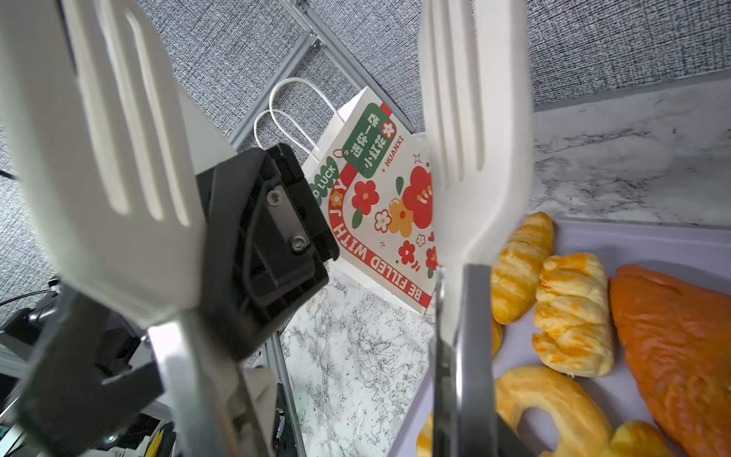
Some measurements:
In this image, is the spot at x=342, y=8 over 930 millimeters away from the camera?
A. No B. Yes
A.

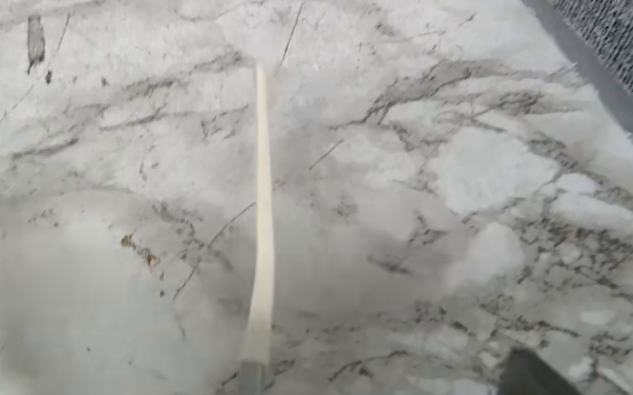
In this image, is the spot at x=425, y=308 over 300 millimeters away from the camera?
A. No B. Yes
A.

